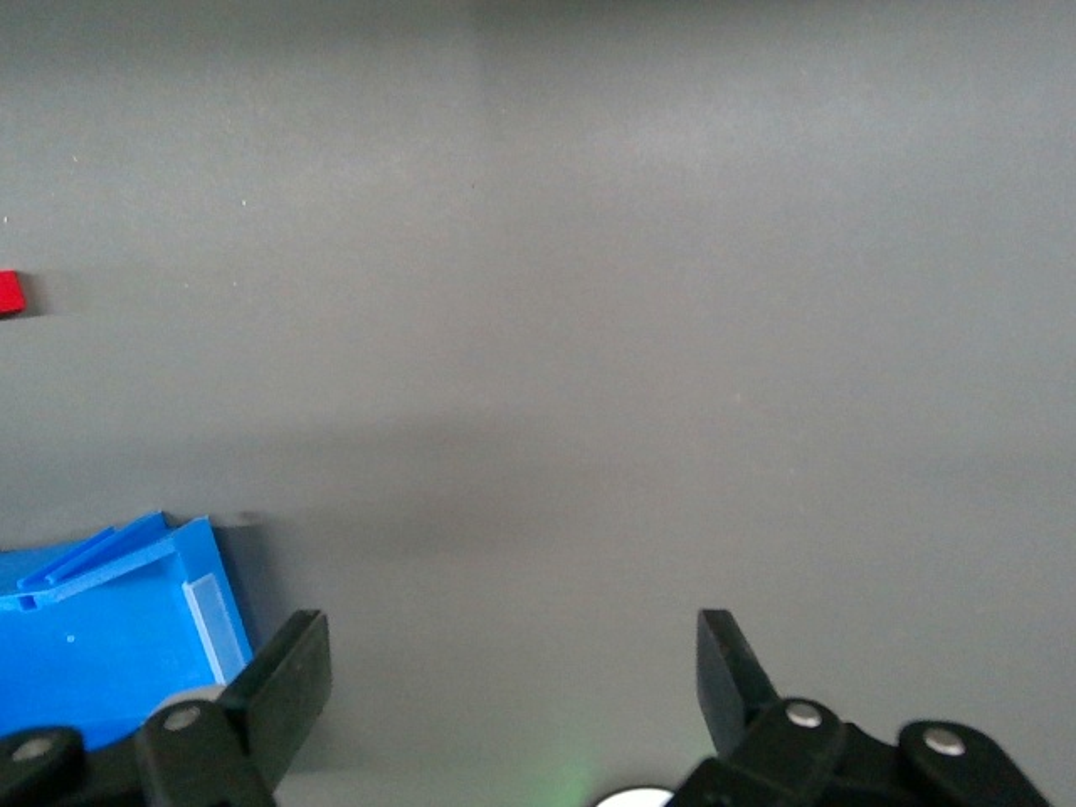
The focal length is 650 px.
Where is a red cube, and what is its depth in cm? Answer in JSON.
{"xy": [12, 295], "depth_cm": 57.3}
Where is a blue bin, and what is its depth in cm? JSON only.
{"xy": [101, 622], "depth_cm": 64.5}
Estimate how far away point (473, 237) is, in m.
0.545
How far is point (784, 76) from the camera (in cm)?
49.9
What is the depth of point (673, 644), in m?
0.635
